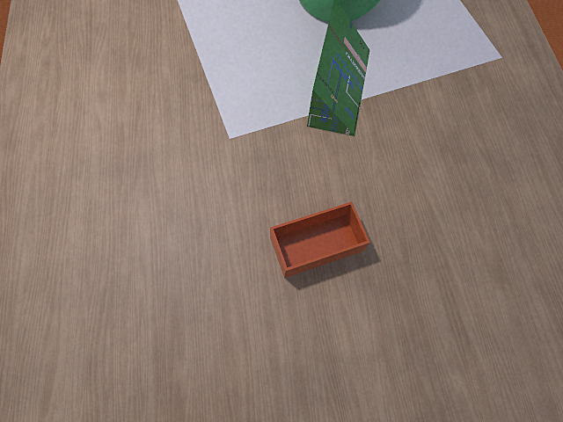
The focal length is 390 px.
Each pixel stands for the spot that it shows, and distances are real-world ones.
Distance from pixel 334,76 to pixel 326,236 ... 6.9 in
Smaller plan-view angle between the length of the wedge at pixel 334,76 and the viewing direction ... 8 deg
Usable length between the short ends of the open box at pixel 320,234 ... 3.1 in
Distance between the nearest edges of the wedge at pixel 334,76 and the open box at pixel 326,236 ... 3.7 in
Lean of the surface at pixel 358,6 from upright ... 14 deg
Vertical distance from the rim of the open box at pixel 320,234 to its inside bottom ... 1.1 in
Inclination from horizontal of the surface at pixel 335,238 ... 0 deg
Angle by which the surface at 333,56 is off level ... 49 deg
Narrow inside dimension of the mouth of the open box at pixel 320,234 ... 1.5 in
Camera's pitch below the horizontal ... 68 deg
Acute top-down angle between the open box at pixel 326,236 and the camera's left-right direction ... 19 deg
